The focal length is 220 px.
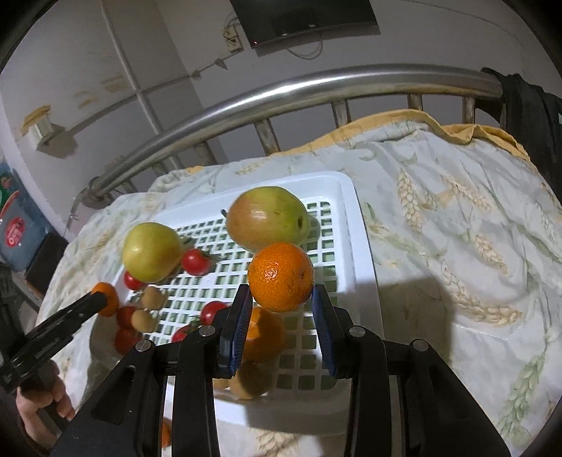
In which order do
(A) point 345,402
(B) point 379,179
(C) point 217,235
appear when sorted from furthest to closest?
1. (C) point 217,235
2. (B) point 379,179
3. (A) point 345,402

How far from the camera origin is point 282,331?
0.136 meters

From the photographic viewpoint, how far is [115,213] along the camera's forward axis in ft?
1.334

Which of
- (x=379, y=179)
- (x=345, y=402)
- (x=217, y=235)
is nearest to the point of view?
(x=345, y=402)

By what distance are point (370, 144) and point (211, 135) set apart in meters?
0.284

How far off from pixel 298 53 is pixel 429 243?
4.386ft

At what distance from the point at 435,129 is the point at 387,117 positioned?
86 millimetres

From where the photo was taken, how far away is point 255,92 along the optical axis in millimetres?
313

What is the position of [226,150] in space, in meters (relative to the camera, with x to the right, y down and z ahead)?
(-0.400, -0.636, 1.503)

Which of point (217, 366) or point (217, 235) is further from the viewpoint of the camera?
point (217, 235)

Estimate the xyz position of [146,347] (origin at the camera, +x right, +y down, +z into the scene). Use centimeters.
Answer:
(-5.1, 4.3, 6.3)

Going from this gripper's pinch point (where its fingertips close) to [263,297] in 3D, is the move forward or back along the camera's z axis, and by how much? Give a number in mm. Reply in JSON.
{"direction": "back", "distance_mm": 23}

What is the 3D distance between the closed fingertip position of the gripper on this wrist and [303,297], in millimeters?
24

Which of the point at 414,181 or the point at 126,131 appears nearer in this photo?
the point at 414,181

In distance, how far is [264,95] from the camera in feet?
1.008

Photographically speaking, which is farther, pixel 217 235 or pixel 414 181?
pixel 217 235

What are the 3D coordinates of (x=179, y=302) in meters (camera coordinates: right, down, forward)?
(-0.107, 0.072, 0.207)

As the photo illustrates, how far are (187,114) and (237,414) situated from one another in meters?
1.445

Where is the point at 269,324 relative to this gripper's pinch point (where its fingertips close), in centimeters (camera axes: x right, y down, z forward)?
(-0.7, 2.2, 0.5)

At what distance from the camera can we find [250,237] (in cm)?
17.9

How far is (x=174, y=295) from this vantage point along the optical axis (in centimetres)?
21.7

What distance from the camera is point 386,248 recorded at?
0.177m

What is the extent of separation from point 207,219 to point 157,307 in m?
0.147

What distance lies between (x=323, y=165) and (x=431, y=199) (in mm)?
164

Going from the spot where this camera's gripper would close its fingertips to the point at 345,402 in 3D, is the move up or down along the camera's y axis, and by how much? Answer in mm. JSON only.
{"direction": "down", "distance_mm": 61}

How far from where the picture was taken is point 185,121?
0.360 m

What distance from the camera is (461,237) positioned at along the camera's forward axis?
156 millimetres
